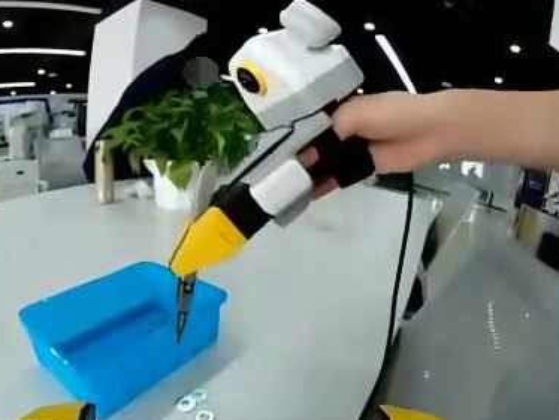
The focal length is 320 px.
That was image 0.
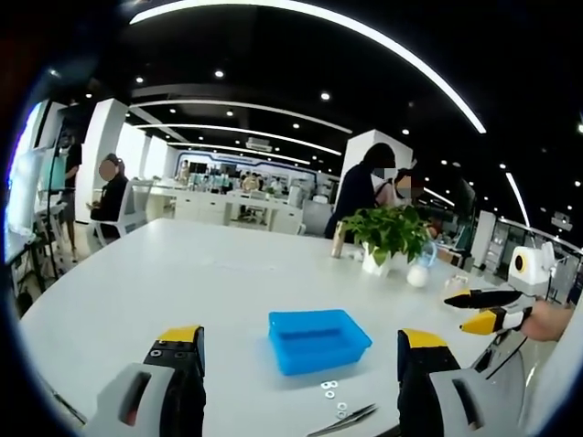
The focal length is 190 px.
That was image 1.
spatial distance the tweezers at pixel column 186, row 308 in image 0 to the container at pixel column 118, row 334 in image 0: 139 mm
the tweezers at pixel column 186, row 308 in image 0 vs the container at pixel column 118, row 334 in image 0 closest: The tweezers
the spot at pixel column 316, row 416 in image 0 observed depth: 212 mm
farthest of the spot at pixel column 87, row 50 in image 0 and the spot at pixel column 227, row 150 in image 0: The spot at pixel column 87, row 50 in image 0
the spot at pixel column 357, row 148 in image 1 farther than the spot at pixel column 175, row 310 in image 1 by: 2862 mm
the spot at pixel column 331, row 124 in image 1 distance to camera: 3338 mm
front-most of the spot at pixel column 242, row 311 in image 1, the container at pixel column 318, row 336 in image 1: The container at pixel column 318, row 336 in image 1
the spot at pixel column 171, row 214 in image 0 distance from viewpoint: 730 mm
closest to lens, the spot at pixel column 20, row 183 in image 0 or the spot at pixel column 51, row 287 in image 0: The spot at pixel column 51, row 287 in image 0
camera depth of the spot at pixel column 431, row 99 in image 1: 1660 mm
